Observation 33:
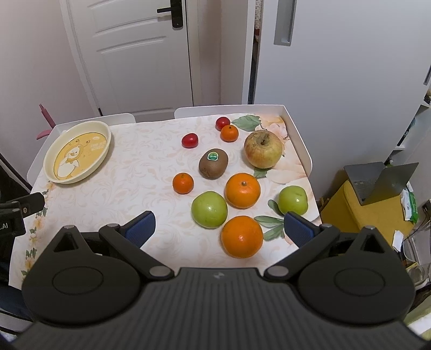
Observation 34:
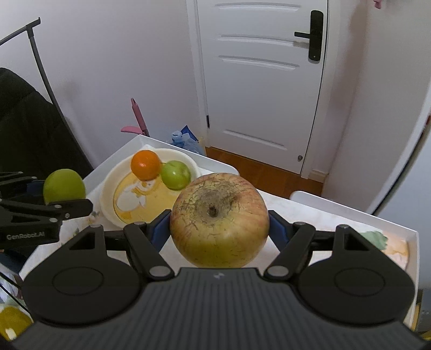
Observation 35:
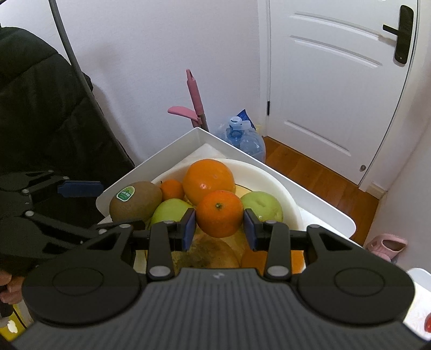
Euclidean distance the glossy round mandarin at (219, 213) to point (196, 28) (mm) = 826
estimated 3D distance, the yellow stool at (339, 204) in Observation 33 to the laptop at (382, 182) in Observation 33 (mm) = 263
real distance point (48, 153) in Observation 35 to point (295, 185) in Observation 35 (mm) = 498
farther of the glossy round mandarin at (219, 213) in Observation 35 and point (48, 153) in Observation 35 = point (48, 153) in Observation 35
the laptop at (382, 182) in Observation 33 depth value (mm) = 578
